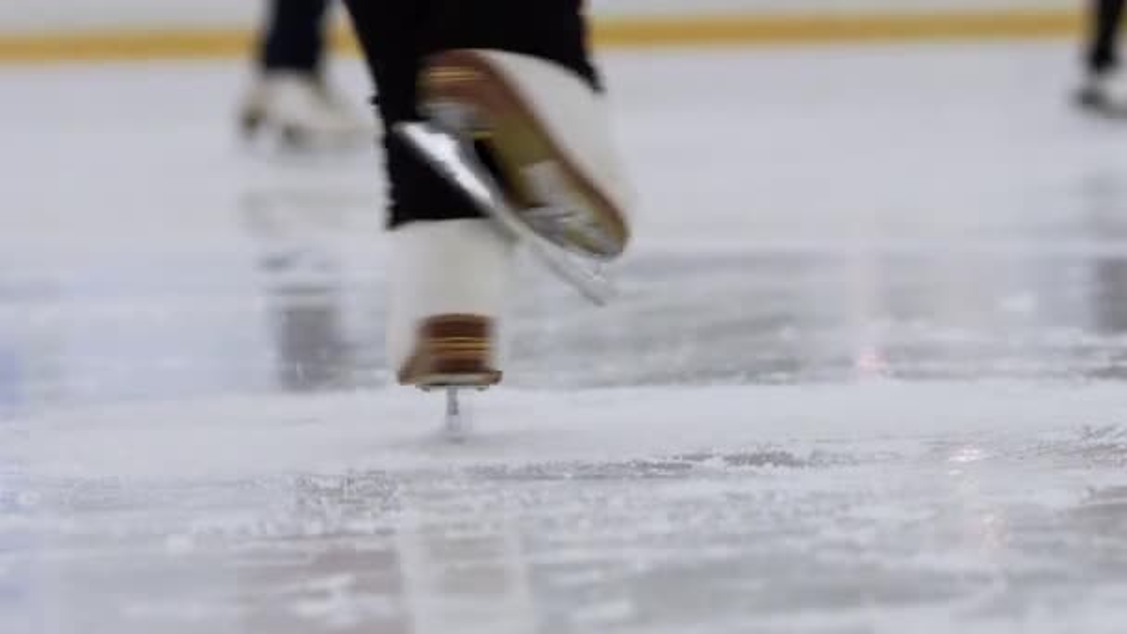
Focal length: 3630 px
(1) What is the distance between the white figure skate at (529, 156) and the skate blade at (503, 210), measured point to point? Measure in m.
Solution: 0.06 meters.
